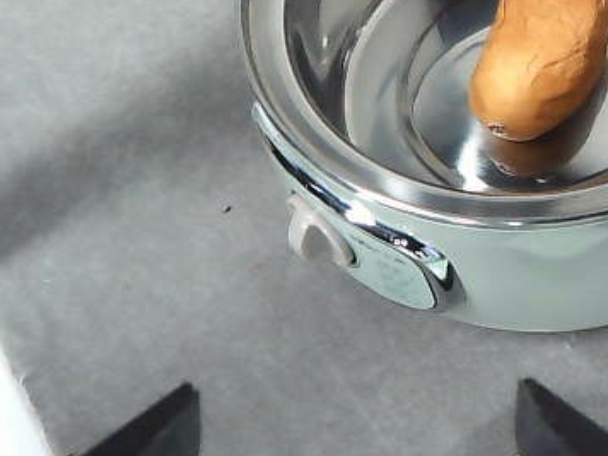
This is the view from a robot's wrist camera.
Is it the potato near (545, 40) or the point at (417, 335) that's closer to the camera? the potato near (545, 40)
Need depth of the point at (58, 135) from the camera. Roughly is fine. 510 mm
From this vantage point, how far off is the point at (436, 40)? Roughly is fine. 410 mm
